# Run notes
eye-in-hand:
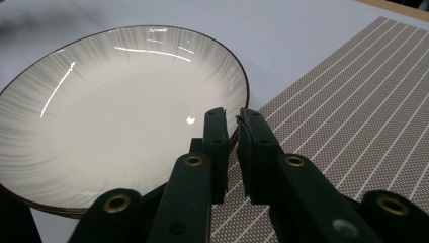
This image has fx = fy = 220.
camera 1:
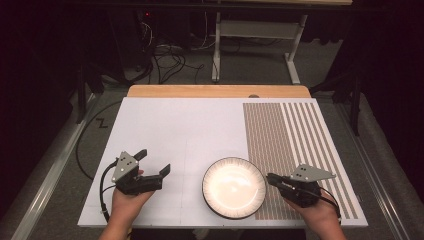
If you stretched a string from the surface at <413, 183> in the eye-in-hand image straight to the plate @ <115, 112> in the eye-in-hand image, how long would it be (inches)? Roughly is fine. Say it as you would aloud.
Ten inches.

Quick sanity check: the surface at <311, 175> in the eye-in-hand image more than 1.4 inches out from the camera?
Yes.

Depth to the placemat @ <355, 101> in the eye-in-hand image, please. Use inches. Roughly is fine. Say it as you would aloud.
Eight inches.

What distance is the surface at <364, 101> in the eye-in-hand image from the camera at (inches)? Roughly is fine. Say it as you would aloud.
Eight inches.

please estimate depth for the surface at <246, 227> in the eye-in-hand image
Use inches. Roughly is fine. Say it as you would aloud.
Six inches.

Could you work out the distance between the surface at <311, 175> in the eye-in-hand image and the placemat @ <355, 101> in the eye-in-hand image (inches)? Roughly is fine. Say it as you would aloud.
Seven inches.

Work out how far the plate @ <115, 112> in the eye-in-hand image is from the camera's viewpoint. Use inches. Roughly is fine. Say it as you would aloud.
Eight inches.

